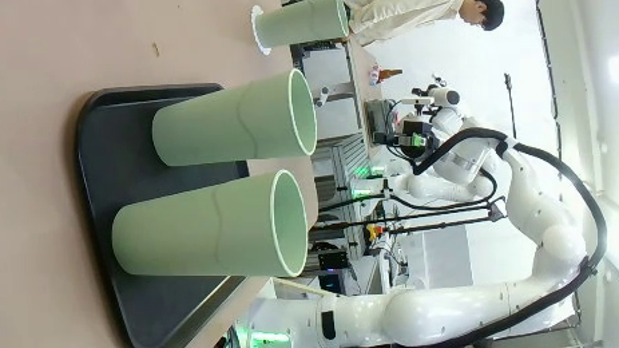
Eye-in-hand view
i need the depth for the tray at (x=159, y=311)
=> ~45.9cm
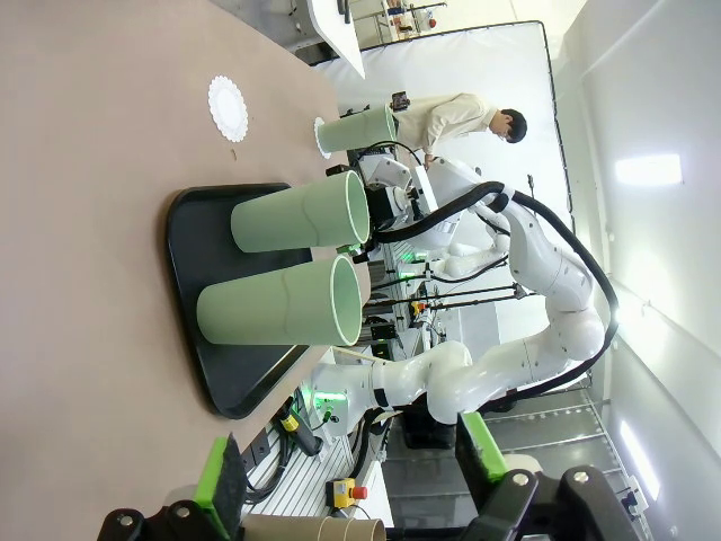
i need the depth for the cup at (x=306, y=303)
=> ~35.1cm
